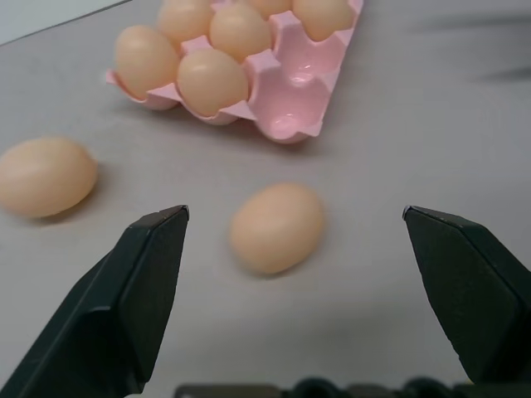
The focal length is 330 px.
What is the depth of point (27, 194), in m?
0.15
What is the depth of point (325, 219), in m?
0.17
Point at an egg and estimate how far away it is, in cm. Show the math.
Position in the image: (48, 174)
Opposite edges: (48, 138), (48, 215)
Apparent size = 215 - 138 = 77 px
Actual size: about 3.9 cm
Distance = focal length * actual size / apparent size = 330 * 3.9 / 77 = 16.7 cm
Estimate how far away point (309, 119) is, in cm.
20.1
